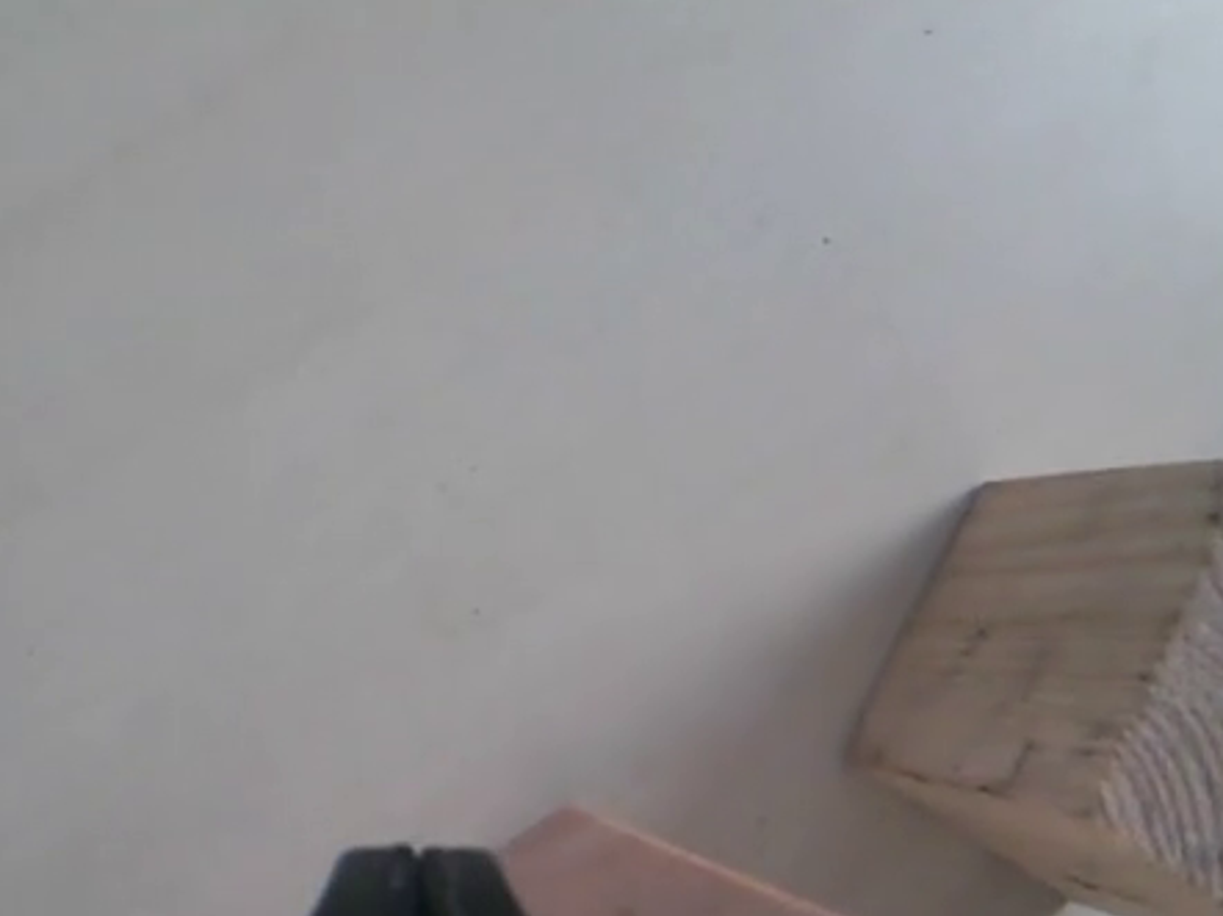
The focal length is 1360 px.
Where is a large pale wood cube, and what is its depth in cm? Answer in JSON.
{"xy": [1088, 704], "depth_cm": 16.3}
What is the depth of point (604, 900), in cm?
16.1
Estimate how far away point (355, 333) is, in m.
0.18
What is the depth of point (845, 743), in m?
0.20
